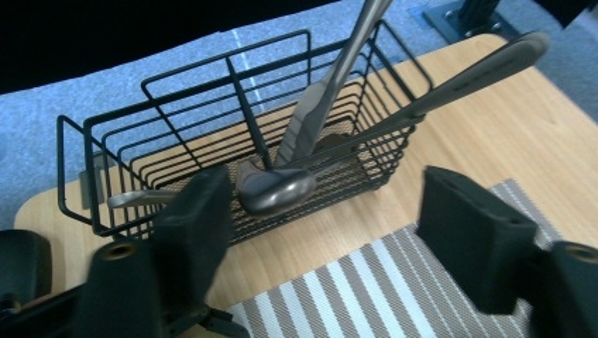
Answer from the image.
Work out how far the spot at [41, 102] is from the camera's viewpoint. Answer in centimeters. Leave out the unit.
119.3
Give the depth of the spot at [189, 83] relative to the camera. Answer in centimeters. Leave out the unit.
121.5
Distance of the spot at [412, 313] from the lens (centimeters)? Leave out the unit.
25.3
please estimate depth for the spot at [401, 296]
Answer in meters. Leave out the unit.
0.259
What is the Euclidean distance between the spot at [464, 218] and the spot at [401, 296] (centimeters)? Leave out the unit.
21.2
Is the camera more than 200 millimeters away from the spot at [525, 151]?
yes
